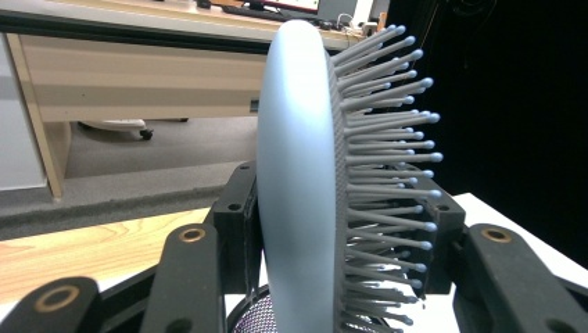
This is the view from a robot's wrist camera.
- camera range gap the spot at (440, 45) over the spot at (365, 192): 113.8 centimetres.
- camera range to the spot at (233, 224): 7.6 centimetres.
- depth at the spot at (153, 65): 110.9 centimetres.
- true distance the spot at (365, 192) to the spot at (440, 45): 137.3 centimetres.
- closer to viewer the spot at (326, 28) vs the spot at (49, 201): The spot at (49, 201).
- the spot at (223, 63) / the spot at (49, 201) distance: 87.0 centimetres.
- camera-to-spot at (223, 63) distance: 121.7 centimetres.
